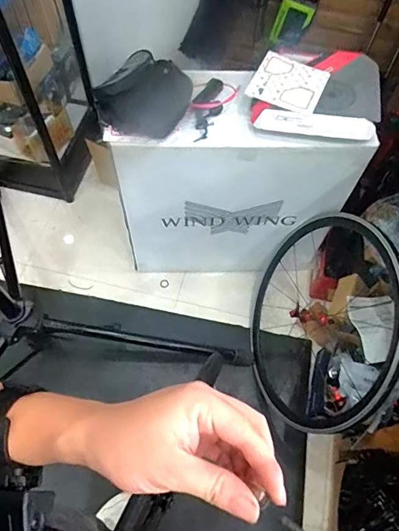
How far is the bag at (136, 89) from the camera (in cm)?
99.8
